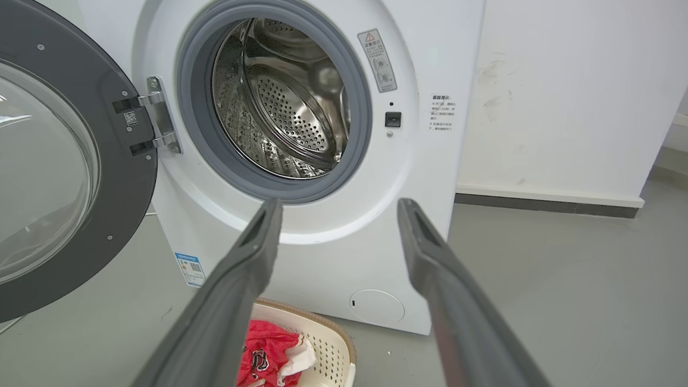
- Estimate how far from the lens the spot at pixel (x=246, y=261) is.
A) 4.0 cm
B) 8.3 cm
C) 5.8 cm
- B) 8.3 cm
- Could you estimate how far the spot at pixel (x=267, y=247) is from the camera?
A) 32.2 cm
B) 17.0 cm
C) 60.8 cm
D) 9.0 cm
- D) 9.0 cm
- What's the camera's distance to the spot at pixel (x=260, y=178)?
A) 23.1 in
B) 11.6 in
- A) 23.1 in
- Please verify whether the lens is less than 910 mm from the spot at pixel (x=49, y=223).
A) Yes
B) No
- A) Yes
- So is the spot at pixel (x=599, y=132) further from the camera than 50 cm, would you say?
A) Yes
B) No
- A) Yes
